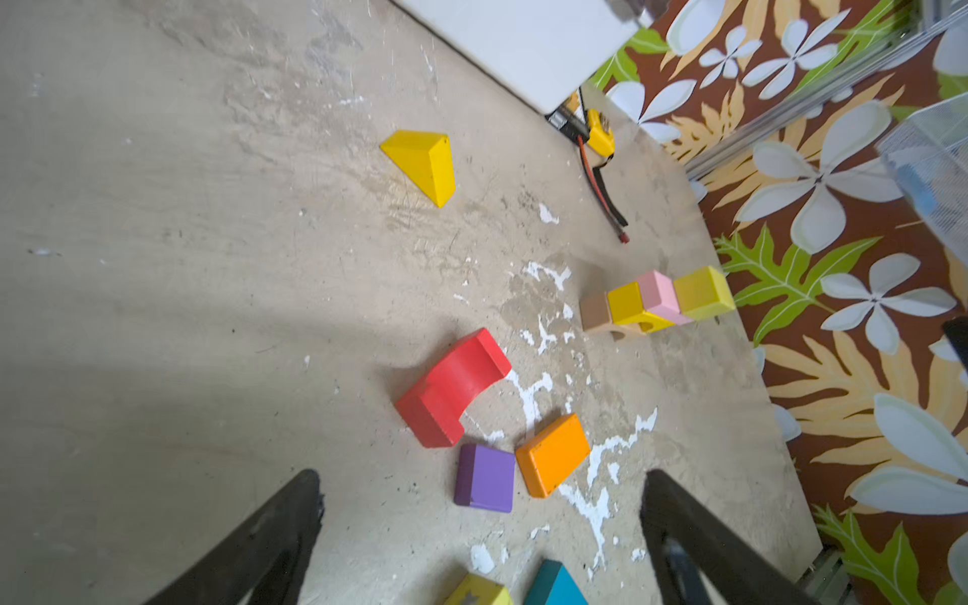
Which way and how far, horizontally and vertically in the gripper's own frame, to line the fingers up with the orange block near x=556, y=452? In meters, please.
The alignment correction needed for the orange block near x=556, y=452 in the gripper's own frame is 0.052 meters right and 0.101 meters down.
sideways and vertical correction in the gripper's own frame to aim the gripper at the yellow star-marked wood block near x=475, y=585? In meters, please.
Go 0.002 meters left and 0.107 meters down.
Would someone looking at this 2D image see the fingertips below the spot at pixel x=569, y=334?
Yes.
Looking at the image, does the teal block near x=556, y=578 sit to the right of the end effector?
yes
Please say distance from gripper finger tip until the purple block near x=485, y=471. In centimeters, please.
approx 10.3 centimeters
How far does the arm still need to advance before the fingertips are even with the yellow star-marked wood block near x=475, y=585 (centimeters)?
Looks like 3.0 centimeters.
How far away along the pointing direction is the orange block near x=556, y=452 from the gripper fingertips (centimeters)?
Roughly 9.9 centimeters.
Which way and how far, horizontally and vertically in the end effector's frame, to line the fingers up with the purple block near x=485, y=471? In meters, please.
It's 0.004 meters right and 0.078 meters down in the gripper's frame.
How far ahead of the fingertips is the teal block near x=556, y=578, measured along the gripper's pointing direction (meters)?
0.045 meters.
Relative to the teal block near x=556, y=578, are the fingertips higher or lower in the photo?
In the photo, the fingertips appear higher than the teal block near x=556, y=578.
